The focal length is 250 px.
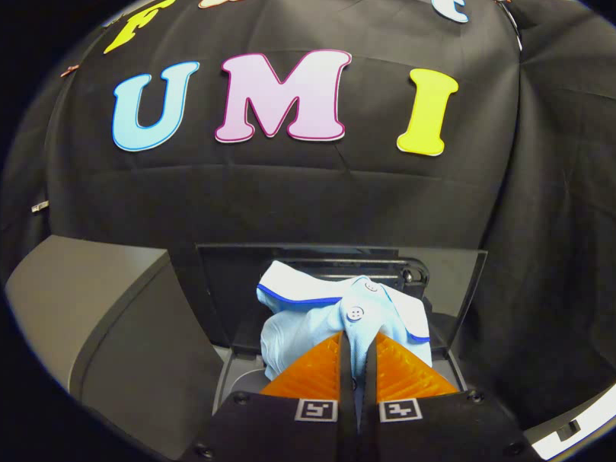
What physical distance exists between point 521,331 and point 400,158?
0.738 meters

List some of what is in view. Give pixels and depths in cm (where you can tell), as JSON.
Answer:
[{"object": "light blue shirt", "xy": [317, 315]}, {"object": "washing machine", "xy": [234, 376], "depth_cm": 35.8}]

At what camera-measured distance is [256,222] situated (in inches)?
28.00

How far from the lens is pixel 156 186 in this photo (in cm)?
66.4

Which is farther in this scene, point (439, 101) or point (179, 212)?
point (179, 212)

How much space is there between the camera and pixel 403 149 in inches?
24.00

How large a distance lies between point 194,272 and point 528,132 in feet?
3.962

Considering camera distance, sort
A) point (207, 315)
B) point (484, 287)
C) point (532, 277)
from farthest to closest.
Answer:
point (207, 315), point (484, 287), point (532, 277)

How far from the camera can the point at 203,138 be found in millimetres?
610

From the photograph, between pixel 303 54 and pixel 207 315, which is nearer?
pixel 303 54

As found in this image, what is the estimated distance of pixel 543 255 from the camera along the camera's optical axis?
46.8 cm

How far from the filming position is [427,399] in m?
0.058

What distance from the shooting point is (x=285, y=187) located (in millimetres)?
669

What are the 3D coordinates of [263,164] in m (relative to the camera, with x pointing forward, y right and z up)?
(0.641, -0.124, 0.203)

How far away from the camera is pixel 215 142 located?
616mm

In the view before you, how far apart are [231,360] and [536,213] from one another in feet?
2.872

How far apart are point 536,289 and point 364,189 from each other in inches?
24.79

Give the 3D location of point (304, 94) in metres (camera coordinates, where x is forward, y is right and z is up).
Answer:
(0.558, -0.030, 0.402)
